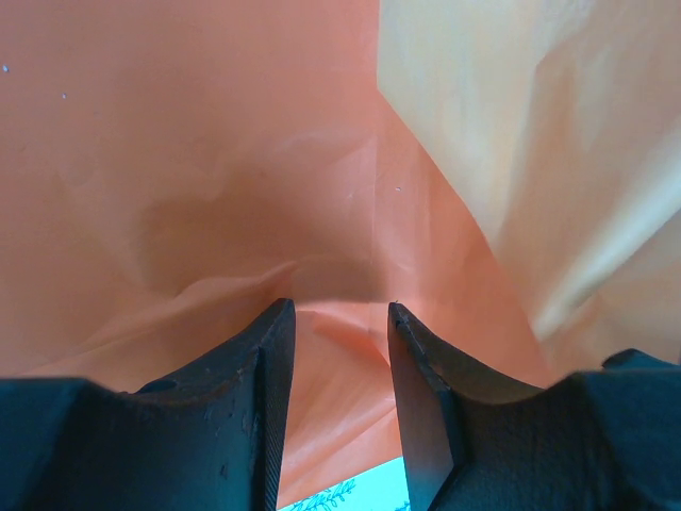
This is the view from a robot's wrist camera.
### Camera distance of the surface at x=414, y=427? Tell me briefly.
95mm or so.

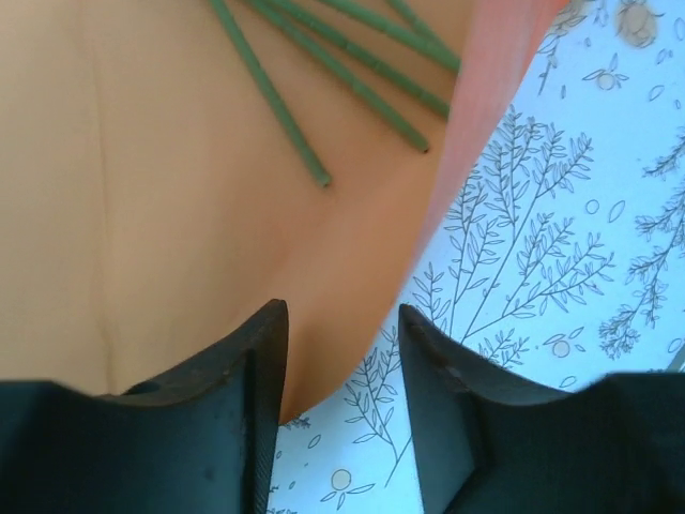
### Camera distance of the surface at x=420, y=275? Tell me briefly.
174mm or so.

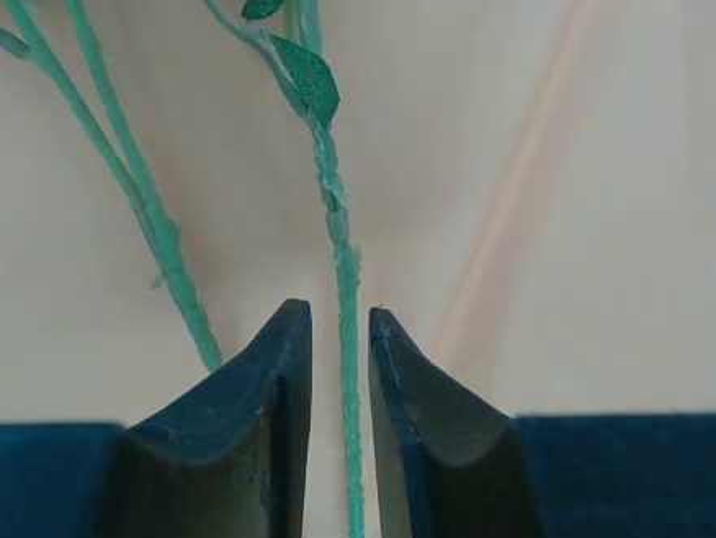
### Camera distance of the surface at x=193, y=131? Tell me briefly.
172mm or so.

